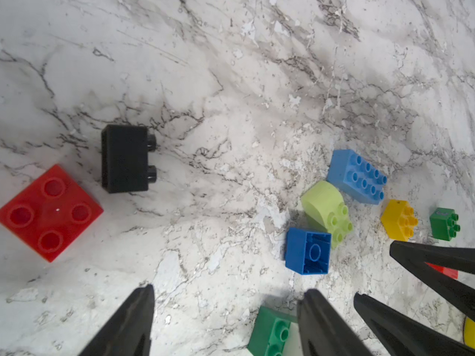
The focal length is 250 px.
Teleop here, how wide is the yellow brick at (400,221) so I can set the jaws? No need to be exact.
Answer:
About 0.04 meters.
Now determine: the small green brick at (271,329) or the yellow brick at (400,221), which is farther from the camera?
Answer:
The yellow brick.
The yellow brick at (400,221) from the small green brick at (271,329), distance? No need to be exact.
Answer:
About 0.20 meters.
